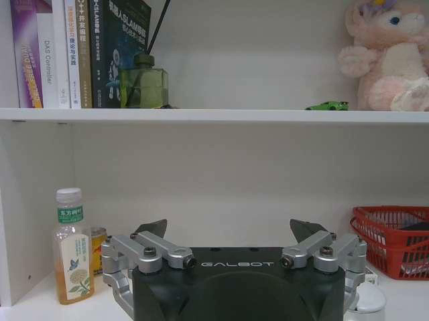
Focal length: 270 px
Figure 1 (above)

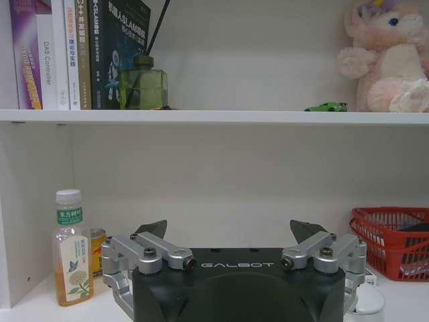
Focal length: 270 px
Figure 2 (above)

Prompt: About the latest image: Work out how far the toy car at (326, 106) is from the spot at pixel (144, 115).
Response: Roughly 33.9 centimetres.

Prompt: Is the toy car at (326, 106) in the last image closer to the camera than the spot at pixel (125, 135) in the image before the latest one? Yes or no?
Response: Yes.

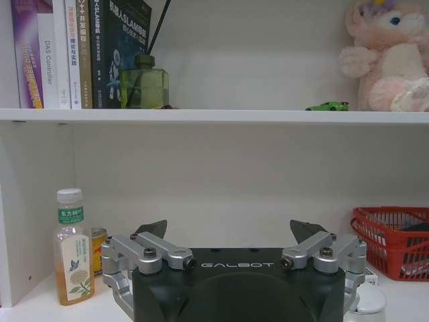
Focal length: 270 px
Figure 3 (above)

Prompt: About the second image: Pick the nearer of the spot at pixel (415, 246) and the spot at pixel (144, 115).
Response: The spot at pixel (144, 115).

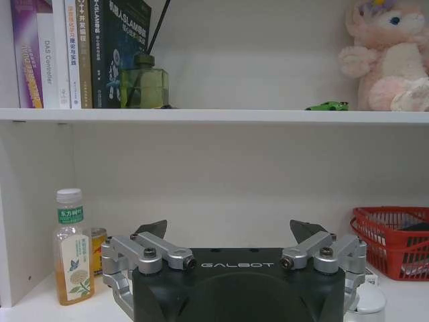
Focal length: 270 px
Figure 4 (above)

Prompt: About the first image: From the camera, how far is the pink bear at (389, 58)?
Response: Roughly 55.6 centimetres.

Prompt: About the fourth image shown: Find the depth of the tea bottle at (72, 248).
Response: Roughly 46.3 centimetres.

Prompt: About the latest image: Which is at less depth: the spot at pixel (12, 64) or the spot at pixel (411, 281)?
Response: The spot at pixel (12, 64).

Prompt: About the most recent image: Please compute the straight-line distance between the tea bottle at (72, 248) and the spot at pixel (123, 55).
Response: Roughly 38.3 centimetres.

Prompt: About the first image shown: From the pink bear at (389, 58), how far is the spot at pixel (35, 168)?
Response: Roughly 76.9 centimetres.

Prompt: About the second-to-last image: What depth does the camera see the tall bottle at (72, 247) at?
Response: Roughly 46.3 centimetres.

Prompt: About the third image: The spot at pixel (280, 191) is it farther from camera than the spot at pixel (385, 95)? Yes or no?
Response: Yes.

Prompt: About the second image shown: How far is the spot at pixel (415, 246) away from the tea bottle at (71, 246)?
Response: Roughly 65.4 centimetres.

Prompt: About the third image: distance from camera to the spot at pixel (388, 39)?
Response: Roughly 55.8 centimetres.

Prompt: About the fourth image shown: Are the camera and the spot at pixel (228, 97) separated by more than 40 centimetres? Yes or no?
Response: Yes.

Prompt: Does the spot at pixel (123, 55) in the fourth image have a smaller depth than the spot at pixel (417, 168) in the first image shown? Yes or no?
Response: Yes.

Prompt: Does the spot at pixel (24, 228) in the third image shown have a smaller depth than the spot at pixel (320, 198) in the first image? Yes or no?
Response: Yes.

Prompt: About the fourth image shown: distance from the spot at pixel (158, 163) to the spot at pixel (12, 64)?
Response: Roughly 34.9 centimetres.

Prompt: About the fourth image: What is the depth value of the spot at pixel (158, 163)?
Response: Roughly 67.8 centimetres.

